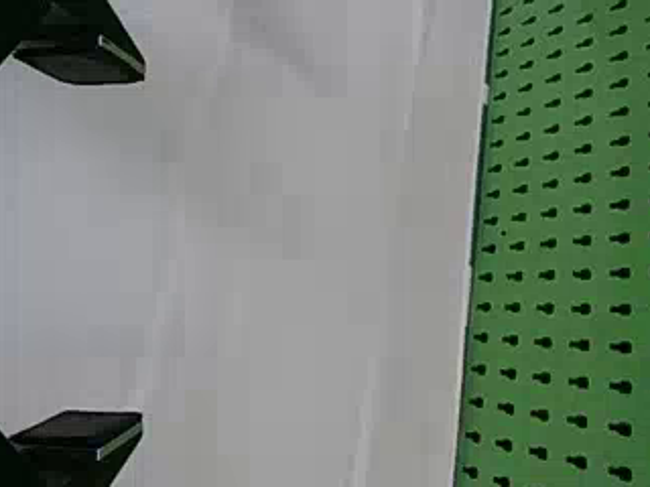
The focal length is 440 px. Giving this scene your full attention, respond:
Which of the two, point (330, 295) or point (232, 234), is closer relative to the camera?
point (232, 234)

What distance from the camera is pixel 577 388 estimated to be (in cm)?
55.0

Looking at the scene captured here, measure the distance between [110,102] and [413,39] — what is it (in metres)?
0.47

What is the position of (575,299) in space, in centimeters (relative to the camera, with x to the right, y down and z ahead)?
(35.2, 7.8, 58.7)

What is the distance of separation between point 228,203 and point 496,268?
45.4 cm

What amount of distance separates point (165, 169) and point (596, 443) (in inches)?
23.13

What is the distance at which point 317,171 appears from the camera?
0.53 meters

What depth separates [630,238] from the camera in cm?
55.7

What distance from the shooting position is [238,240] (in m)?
0.45

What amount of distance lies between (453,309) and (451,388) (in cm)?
12.1

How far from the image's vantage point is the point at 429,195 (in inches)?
26.28

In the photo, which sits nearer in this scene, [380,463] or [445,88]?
[380,463]

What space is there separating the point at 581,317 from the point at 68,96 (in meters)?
0.64

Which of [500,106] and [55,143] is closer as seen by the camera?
[55,143]

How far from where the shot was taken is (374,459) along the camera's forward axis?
21.25 inches

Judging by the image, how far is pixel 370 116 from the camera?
59.5 centimetres

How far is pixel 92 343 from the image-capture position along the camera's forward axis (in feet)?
1.19

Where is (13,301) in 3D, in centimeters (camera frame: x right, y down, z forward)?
(-22.6, 4.2, 33.3)

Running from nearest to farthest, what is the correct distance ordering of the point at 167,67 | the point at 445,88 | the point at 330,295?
the point at 167,67, the point at 330,295, the point at 445,88

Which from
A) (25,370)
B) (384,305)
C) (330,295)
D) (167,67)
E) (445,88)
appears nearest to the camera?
(25,370)

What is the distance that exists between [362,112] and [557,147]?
33.5 cm

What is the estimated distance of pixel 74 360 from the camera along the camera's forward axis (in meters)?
0.35

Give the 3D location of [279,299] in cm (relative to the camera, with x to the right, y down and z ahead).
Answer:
(-4.8, 6.0, 47.5)
